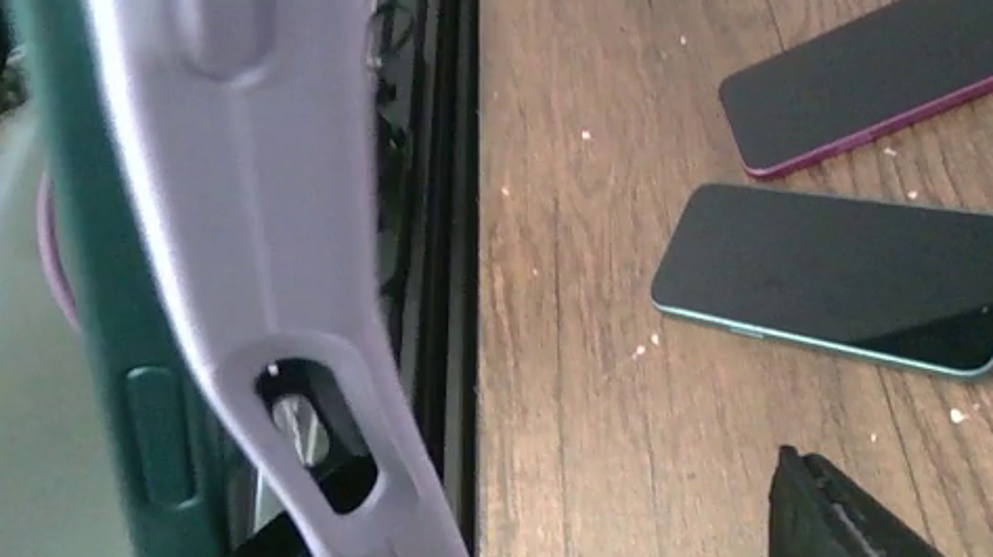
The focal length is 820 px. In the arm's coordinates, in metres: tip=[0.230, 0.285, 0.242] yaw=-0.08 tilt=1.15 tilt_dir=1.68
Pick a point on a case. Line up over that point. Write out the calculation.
Case: pixel (221, 128)
Where the gripper would land: (587, 504)
Gap right in the image ≈ 0.006 m (measured in the arm's xy plane; from this camera angle, the point appears left of the landing spot)
Gap up in the image ≈ -0.003 m
Image right, in the arm's axes = (cos(yaw), sin(yaw)) = (cos(-0.08), sin(-0.08)) = (0.997, -0.080)
Image up, in the arm's axes = (-sin(yaw), cos(yaw)) = (0.080, 0.997)
Move = gap right × image right + gap up × image up = 0.006 × (0.997, -0.080) + (-0.003) × (0.080, 0.997) = (0.006, -0.003) m
Target = tip + move = (0.230, 0.285) + (0.006, -0.003) = (0.236, 0.282) m
Distance to move = √(0.006² + (-0.003)²) = 0.007 m
Lined up already (within 0.02 m)? 0.007 < 0.02, so yes
